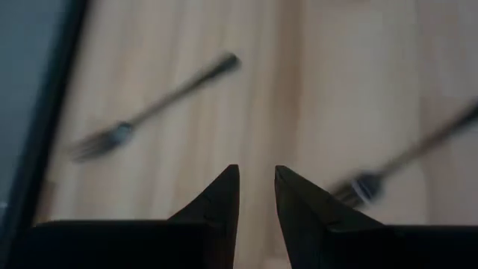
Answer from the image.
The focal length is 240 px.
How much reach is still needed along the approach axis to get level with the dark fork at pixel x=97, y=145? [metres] 0.148m.
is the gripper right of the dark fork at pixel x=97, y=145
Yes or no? Yes.
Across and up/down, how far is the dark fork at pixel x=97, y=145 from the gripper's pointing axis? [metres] Left: 0.168m, down: 0.044m.
